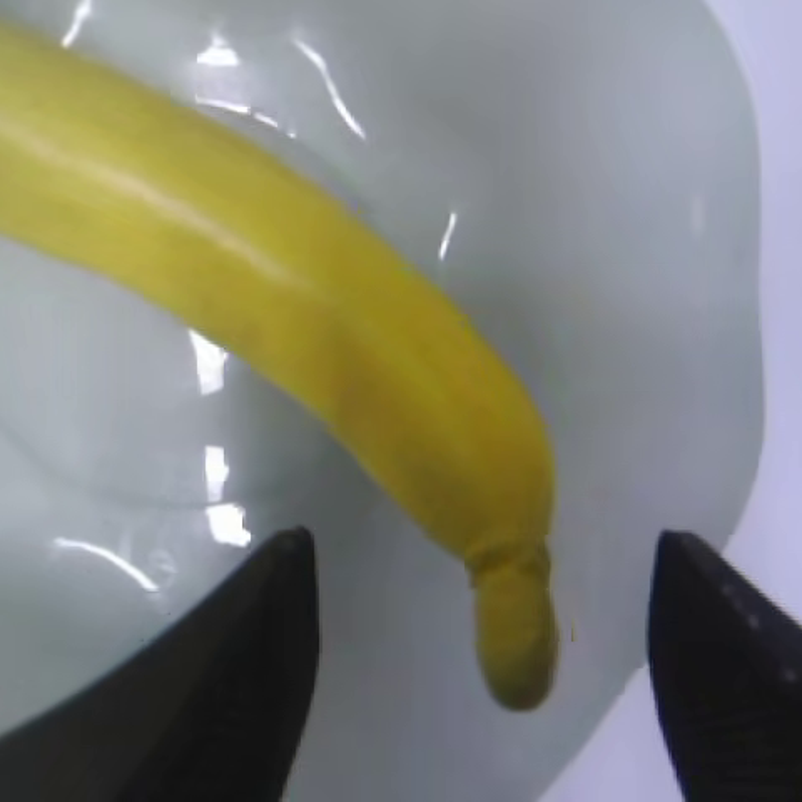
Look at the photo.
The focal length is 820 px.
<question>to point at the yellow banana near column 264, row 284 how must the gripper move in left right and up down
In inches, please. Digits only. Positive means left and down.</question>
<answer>(1.5, -1.5)</answer>
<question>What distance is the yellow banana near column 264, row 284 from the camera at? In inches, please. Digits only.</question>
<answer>5.7</answer>
